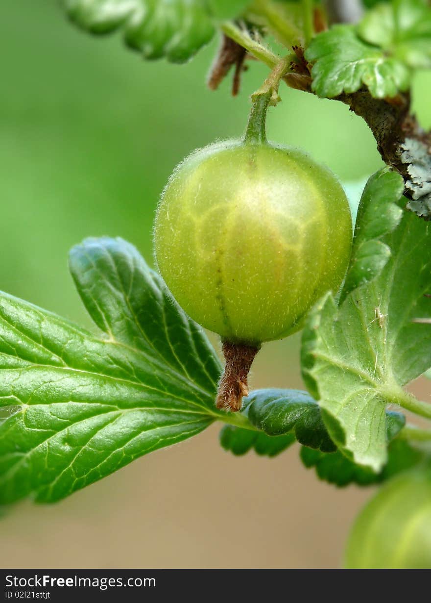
the green gooseberry at (x=252, y=238) width estimate: 1.5 centimetres
distance from the berry stem at (x=264, y=102) to the green gooseberry at (x=252, y=238): 1.1 centimetres
measured depth of the berry stem at (x=264, y=102): 8.3 centimetres
